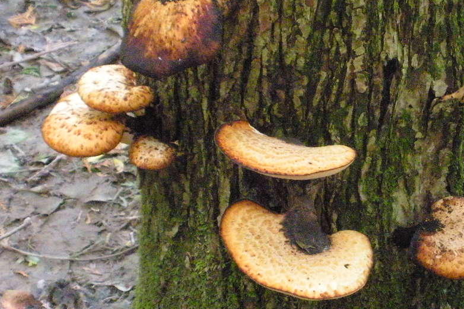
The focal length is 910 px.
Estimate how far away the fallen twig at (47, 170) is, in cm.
195.9
